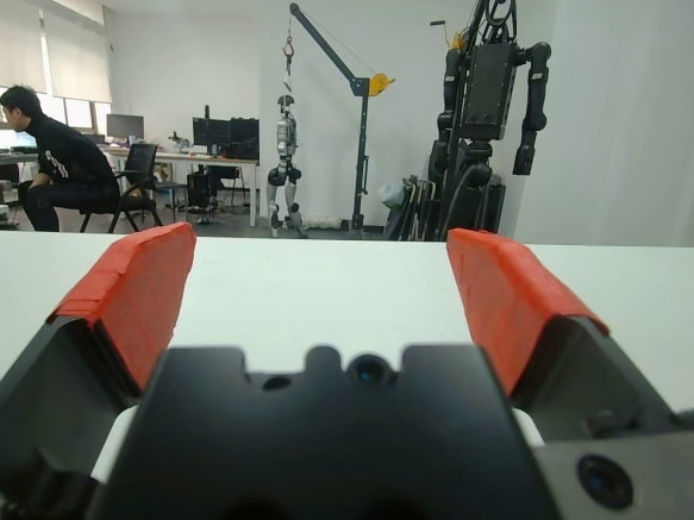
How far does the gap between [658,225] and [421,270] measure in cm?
292.4

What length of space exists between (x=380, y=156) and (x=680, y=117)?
2131 millimetres

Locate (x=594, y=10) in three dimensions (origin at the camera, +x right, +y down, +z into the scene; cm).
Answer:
(149.2, -150.9, 224.6)

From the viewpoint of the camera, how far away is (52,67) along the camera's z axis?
380.0 cm

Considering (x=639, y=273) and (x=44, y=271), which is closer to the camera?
(x=44, y=271)

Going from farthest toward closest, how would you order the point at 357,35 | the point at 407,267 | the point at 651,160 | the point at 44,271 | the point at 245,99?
the point at 245,99, the point at 357,35, the point at 651,160, the point at 407,267, the point at 44,271

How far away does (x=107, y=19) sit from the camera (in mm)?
4104

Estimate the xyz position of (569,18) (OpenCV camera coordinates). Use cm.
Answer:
(135.4, -147.3, 227.5)

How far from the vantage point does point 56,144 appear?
2.112 metres

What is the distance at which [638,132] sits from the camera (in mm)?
2452

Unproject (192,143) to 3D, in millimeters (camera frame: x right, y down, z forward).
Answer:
(-1747, -1319, 3963)

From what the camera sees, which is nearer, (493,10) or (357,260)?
(357,260)

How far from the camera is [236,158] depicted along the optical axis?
12.368 ft

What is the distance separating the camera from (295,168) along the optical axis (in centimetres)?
343.4

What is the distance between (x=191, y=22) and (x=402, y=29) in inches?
100.90

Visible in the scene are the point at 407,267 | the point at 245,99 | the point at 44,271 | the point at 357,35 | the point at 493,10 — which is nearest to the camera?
the point at 44,271

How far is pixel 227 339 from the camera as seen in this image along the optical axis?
323 millimetres

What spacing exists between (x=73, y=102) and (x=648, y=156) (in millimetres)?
5615

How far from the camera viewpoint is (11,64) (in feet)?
11.205

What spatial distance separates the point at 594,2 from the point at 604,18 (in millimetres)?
110

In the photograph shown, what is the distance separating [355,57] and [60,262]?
3.366m

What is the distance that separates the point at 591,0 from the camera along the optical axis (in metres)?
2.233

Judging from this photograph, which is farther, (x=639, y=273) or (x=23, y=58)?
(x=23, y=58)
